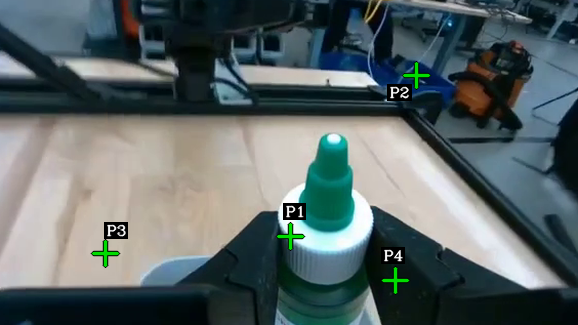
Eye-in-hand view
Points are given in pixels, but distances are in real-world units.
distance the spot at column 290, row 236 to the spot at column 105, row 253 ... 27.0 centimetres
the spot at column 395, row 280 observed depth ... 7.8 centimetres
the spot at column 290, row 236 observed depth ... 8.7 centimetres
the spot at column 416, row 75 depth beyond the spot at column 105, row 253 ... 242.8 centimetres
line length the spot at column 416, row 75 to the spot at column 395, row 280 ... 292.8 centimetres
